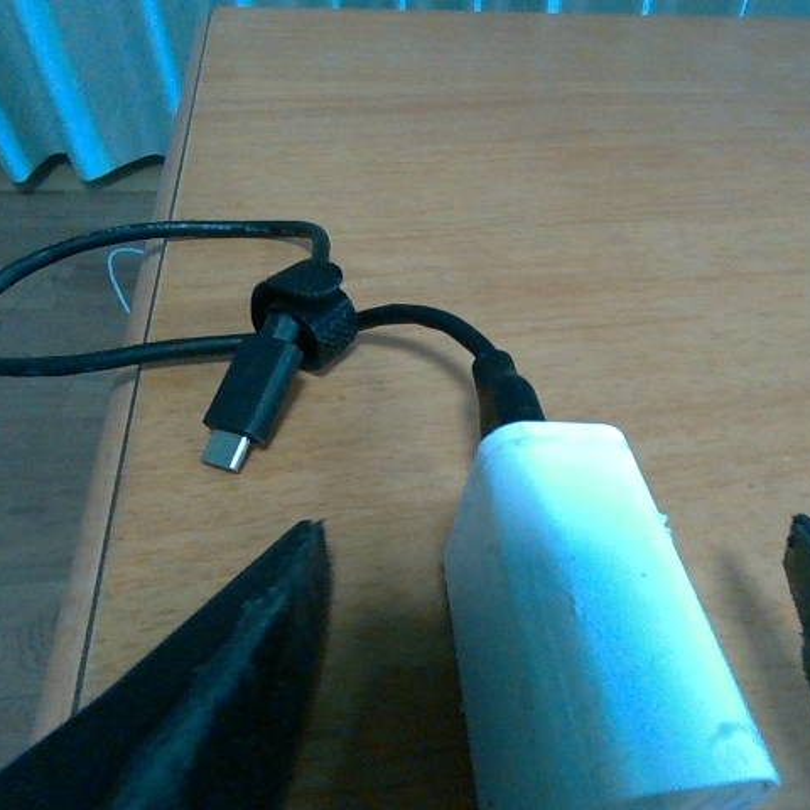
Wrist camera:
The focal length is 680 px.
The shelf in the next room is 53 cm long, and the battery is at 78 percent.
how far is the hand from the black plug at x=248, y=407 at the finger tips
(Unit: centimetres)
6.4

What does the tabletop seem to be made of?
Wood or wood-effect laminate

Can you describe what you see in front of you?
A white, rounded block-like device with a black cable plugged into it sits on a wooden table between dark gripper fingers, with the cable's loose connector lying nearby and a pleated curtain in the background.

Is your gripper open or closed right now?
My gripper is open.

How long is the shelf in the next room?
The shelf in the next room is 53 cm long.

